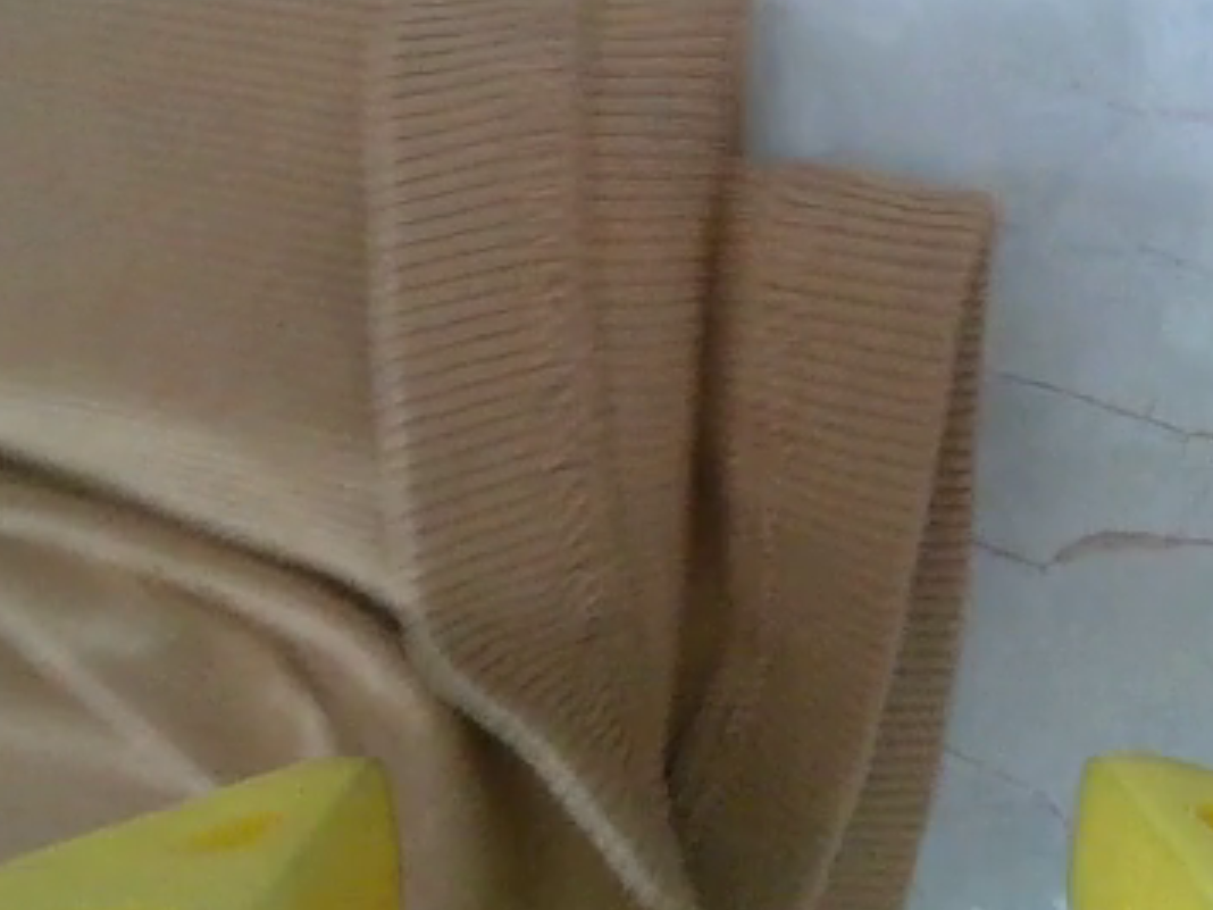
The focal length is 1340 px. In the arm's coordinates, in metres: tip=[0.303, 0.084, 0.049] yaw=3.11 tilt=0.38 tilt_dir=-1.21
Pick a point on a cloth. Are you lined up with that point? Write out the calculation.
Cloth: pixel (185, 386)
Going straight down, the gripper lands at: (773, 692)
Error right in the image ~ -0.051 m
Error up in the image ~ 0.027 m
Image right, in the arm's axes = (cos(yaw), sin(yaw)) = (cos(3.11), sin(3.11)) = (-1.000, 0.032)
Image up, in the arm's axes = (-sin(yaw), cos(yaw)) = (-0.032, -1.000)
Move = error right * image right + error up * image up = -0.051 * (-1.000, 0.032) + 0.027 * (-0.032, -1.000) = (0.050, -0.029) m
New position = tip + move = (0.303, 0.084) + (0.050, -0.029) = (0.353, 0.055) m
Length of the move = sqrt(0.050**2 + (-0.029)**2) = 0.058 m
Lined up (within 0.02 m)? 0.058 >= 0.02, so no
